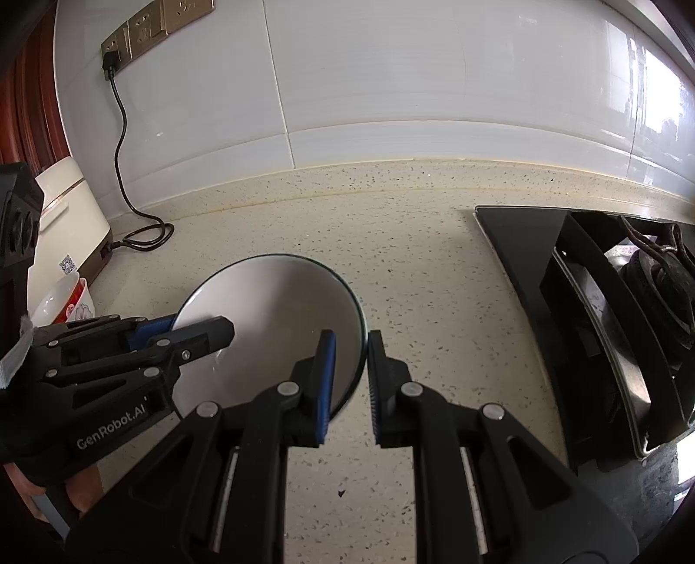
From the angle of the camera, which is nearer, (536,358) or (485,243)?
(536,358)

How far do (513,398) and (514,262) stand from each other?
0.392 feet

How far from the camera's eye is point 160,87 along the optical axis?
259mm

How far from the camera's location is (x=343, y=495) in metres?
0.096

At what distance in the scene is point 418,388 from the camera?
0.077 meters

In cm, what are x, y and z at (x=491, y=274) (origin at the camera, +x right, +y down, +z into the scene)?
(12.2, 0.1, 19.6)

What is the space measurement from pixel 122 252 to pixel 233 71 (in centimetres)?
36.4

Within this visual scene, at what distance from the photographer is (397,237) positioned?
0.255 meters

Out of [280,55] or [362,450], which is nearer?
[362,450]

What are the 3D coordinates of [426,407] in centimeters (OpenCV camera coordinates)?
(2.4, 3.9, 6.8)

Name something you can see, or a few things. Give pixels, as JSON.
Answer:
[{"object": "white appliance", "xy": [72, 217]}]

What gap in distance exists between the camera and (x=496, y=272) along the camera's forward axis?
0.646 ft

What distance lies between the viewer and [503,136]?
29.1 cm

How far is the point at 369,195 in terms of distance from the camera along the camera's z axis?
0.336m

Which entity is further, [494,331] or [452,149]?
[452,149]

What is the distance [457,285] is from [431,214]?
113mm

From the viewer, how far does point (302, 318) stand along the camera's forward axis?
0.156m

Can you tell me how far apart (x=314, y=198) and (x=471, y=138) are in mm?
241
